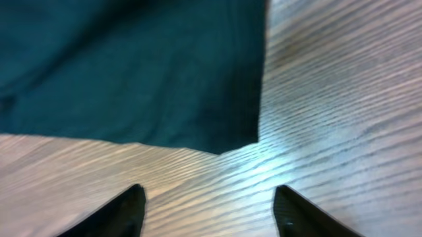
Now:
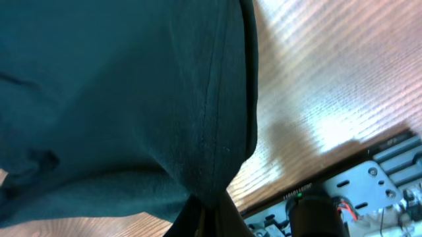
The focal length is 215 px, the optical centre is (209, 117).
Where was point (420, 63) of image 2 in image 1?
out of view
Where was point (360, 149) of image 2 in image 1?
out of view
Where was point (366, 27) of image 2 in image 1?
out of view
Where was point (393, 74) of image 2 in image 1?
out of view
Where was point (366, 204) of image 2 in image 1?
out of view
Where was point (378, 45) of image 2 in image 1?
out of view
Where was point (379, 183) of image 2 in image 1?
out of view
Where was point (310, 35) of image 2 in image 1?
out of view
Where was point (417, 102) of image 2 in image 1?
out of view
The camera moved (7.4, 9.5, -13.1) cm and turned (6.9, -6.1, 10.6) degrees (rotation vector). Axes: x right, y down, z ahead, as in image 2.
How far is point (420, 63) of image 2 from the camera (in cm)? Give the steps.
Match in image 1: out of view, so can't triangulate
Depth ≈ 22.6 cm
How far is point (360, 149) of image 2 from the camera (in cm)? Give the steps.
Match in image 1: out of view, so can't triangulate
Depth ≈ 27.3 cm
